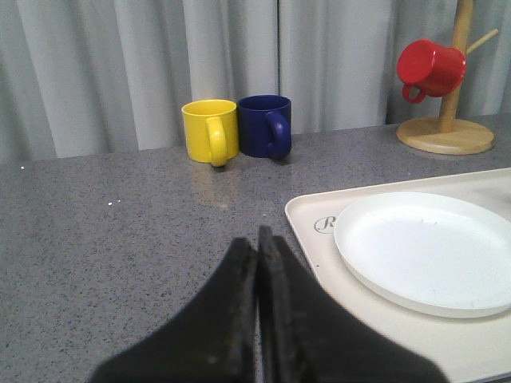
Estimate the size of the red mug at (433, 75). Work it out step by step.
Actual span ≈ 8.8 cm
Edge pixels: (423, 39), (439, 96)
Span in the image = sqrt((439 - 423)^2 + (96 - 39)^2) = 59 px
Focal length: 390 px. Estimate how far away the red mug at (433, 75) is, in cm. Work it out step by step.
Distance = focal length * actual span / span in the image = 390 * 8.8 / 59 = 58.2 cm
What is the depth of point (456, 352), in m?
0.296
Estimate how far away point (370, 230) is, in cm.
43.6
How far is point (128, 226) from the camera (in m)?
0.475
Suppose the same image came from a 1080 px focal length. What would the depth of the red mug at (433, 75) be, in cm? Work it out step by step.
Distance = focal length * actual span / span in the image = 1080 * 8.8 / 59 = 161.1 cm
